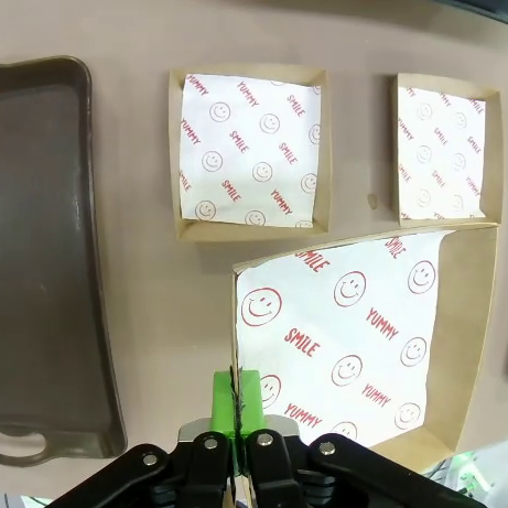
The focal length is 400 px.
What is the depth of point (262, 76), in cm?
32.5
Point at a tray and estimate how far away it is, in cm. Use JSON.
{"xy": [4, 342], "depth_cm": 35.0}
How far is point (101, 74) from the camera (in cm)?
31.1
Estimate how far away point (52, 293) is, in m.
0.345
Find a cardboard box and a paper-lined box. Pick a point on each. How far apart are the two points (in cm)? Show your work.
Cardboard box: pixel (191, 229), depth: about 34.0 cm
Paper-lined box: pixel (447, 127), depth: about 35.9 cm
Offset in the image plane: about 27.9 cm
Depth offset = 35.9 - 34.0 = 1.9 cm
Distance = sqrt(offset in the image plane^2 + depth offset^2) = sqrt(27.9^2 + 1.9^2) = 28.0 cm
